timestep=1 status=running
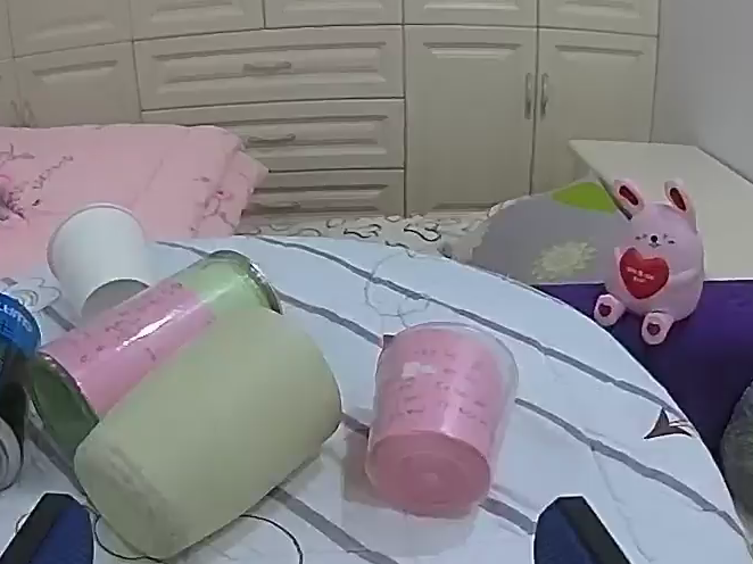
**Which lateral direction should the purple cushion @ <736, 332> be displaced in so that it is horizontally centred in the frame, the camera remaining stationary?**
left

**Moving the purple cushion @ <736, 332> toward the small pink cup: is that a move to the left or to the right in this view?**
left

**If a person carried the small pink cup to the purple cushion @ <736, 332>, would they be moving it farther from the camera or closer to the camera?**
farther

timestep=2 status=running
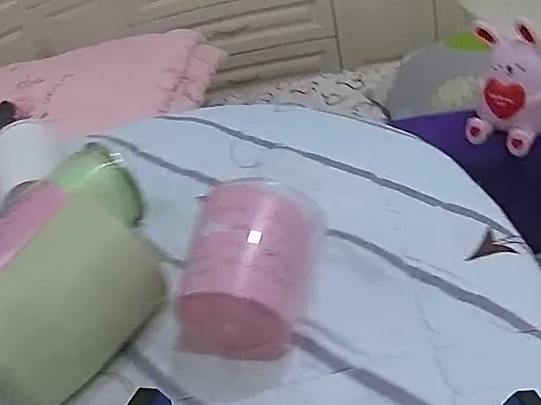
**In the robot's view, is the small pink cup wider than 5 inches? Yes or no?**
no

